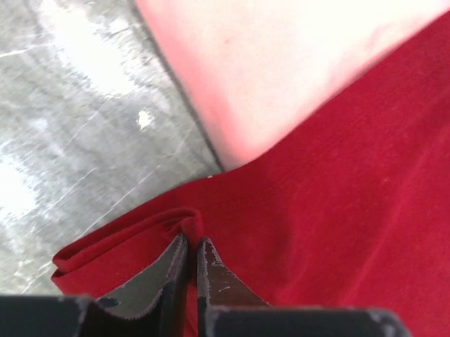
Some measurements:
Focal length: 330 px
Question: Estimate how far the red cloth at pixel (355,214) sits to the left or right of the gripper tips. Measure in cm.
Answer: right by 10.5 cm

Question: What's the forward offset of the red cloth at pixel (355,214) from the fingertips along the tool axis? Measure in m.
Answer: 0.055 m

